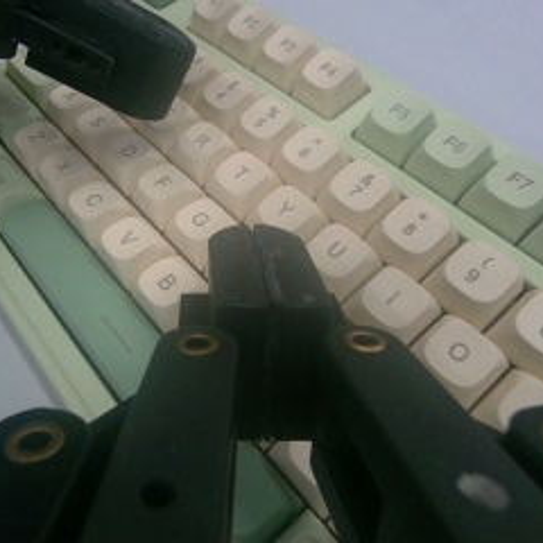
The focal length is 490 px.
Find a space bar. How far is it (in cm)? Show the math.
Position in the image: (116, 333)
Edge pixels: (54, 314), (107, 274)
Span in pixels = √((107 − 54)² + (314 − 274)²) = 66 px
Physical span ≈ 1.8 cm
Depth = focal length × physical span / span in pixels = 490 × 1.8 / 66 = 13.4 cm
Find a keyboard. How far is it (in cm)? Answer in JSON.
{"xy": [532, 288], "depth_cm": 12.1}
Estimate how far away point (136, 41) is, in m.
0.124
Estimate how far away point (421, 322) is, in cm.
11.6
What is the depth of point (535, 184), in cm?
12.4
